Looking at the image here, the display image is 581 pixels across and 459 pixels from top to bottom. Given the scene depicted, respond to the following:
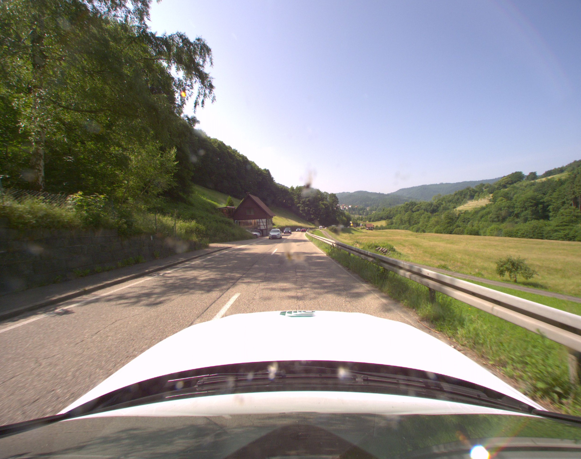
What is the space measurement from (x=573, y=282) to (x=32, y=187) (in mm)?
63675

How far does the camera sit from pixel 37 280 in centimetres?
570

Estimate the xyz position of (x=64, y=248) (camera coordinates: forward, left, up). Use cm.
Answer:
(653, 692, -59)

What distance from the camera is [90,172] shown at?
436 inches

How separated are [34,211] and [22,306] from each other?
304 cm

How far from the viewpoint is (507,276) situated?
135 feet

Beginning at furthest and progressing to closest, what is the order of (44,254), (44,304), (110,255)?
1. (110,255)
2. (44,254)
3. (44,304)

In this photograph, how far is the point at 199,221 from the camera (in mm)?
24246

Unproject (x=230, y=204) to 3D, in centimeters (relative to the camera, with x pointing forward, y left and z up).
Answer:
(4947, 1459, 539)

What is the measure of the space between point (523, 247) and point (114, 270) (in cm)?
10676

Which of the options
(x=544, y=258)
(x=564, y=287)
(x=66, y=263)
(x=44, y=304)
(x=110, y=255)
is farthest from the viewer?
(x=544, y=258)

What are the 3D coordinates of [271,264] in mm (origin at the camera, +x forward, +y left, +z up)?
(9429, 1009, -1562)

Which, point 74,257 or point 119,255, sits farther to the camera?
point 119,255

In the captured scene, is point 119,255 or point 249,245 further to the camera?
point 249,245

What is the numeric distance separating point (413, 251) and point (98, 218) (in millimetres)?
80013

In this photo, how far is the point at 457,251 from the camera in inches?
2618

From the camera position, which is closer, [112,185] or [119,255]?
[119,255]

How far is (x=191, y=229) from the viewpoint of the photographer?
69.0 feet

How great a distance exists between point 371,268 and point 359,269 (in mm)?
1307

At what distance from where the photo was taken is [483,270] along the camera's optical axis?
4677 cm

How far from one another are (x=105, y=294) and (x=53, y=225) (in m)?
2.96

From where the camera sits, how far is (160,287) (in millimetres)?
5902

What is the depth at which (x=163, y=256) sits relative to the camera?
11.2 m
